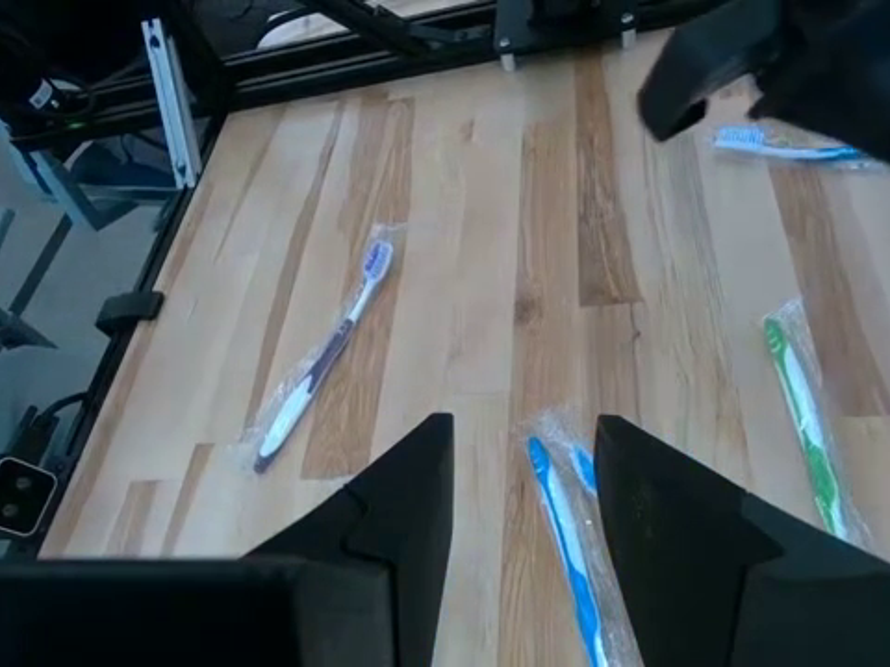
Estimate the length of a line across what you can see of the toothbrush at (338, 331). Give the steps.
True span ≈ 18.5 cm
Opposite edges: (259, 473), (387, 244)
Span in pixels = √((387 - 259)² + (473 - 244)²) = 262 px
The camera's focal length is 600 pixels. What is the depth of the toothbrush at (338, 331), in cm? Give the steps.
Depth = focal length × true span / span in pixels = 600 × 18.5 / 262 = 42.4 cm
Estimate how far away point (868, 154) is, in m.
0.232
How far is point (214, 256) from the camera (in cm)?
51.8
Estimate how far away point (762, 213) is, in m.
0.396
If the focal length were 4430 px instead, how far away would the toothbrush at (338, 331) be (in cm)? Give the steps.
Depth = focal length × true span / span in pixels = 4430 × 18.5 / 262 = 312.8 cm
